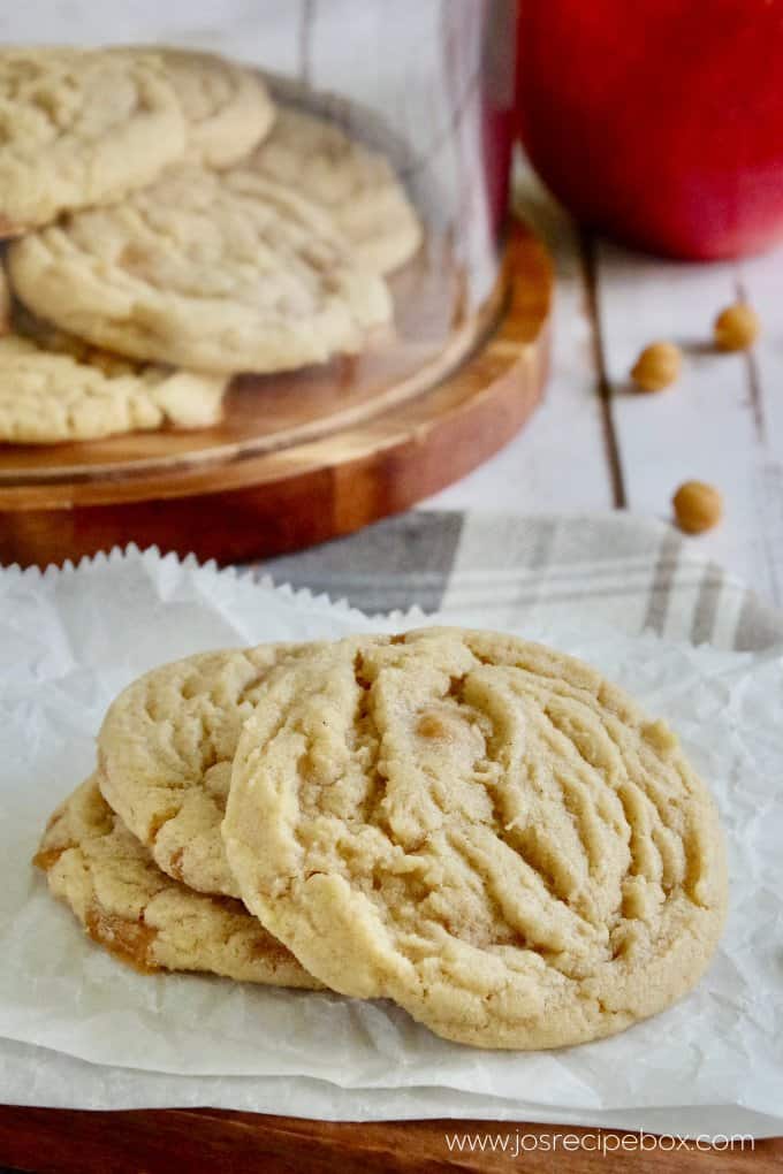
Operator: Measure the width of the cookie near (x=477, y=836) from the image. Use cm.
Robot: 7.7 cm.
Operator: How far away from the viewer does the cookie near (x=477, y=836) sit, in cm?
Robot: 37.6 cm.
